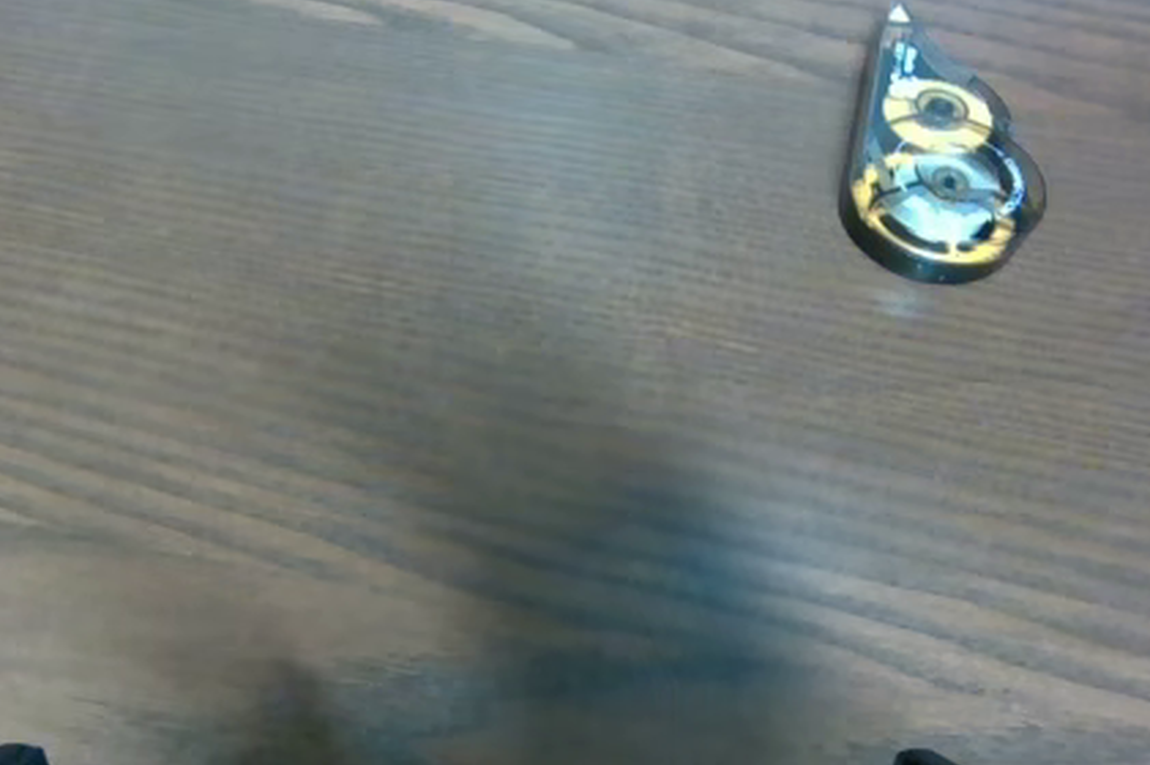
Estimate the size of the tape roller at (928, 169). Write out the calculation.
Actual span ≈ 5.6 cm
Opposite edges: (860, 106), (1012, 247)
Apparent span = √((1012 - 860)² + (247 - 106)²) = 207 px
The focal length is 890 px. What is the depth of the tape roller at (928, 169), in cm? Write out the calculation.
Depth = focal length · actual span / apparent span = 890 · 5.6 / 207 = 24.1 cm
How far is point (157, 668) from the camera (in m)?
0.181
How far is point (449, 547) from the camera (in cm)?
19.3
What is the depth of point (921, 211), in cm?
22.3
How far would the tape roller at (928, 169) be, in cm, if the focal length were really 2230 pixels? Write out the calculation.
Depth = focal length · actual span / apparent span = 2230 · 5.6 / 207 = 60.3 cm
